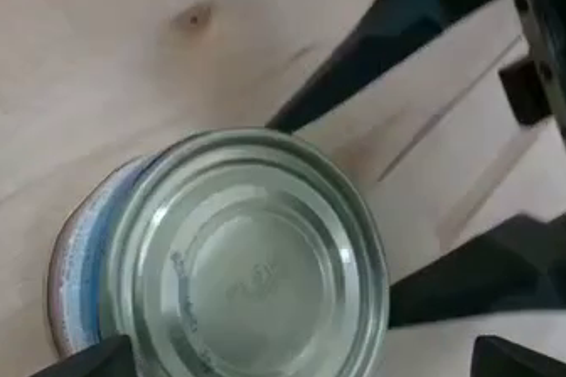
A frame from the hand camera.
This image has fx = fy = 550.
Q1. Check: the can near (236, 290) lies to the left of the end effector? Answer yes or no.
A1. yes

